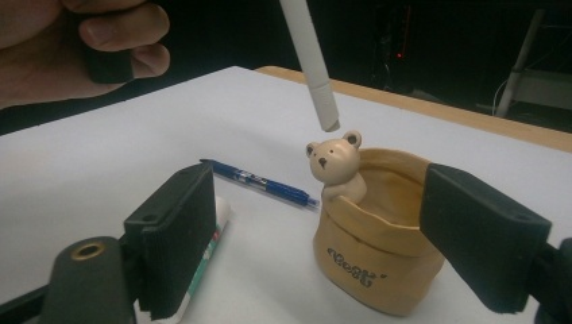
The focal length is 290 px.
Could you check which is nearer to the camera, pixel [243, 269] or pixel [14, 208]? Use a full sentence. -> Between pixel [243, 269] and pixel [14, 208], the lens is nearest to pixel [243, 269].
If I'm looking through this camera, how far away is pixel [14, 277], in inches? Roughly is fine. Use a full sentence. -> The photo places pixel [14, 277] at a depth of 9 inches.
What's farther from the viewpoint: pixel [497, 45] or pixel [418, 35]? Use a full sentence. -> Between pixel [497, 45] and pixel [418, 35], the more distant from the lens is pixel [418, 35].
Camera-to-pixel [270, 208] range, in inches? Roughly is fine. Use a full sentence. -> Relative to the camera, pixel [270, 208] sits at a depth of 11 inches.
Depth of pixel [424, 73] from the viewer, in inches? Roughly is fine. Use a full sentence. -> The distance from the camera to pixel [424, 73] is 72 inches.
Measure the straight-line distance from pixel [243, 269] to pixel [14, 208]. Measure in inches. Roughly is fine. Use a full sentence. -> The actual distance between pixel [243, 269] and pixel [14, 208] is close to 10 inches.
